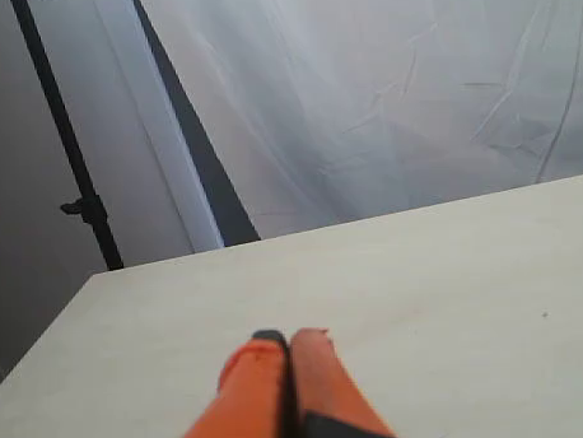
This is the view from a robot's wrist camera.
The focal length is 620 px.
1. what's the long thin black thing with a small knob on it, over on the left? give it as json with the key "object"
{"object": "pole"}
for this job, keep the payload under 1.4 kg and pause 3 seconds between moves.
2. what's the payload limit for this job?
under 1.4 kg
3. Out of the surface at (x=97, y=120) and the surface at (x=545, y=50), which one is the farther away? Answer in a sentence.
Out of the surface at (x=97, y=120) and the surface at (x=545, y=50), the one further from the camera is the surface at (x=97, y=120).
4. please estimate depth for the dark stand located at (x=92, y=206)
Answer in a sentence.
The dark stand located at (x=92, y=206) is at a depth of 82.0 cm.
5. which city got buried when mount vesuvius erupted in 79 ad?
pompeii was buried by the eruption, along with nearby towns like herculaneum.
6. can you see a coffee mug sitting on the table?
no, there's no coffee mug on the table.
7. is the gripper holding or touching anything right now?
no, it doesn't look like the gripper is holding or touching anything.
